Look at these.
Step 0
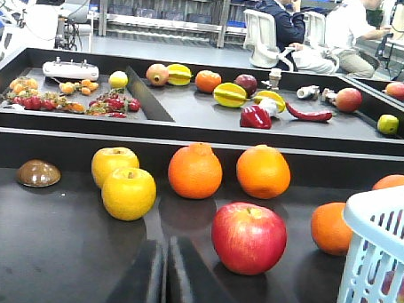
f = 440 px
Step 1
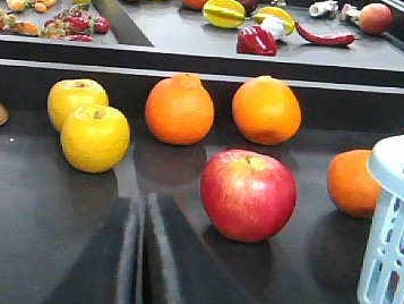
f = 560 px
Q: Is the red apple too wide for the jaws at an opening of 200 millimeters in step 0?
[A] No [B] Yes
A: [A] No
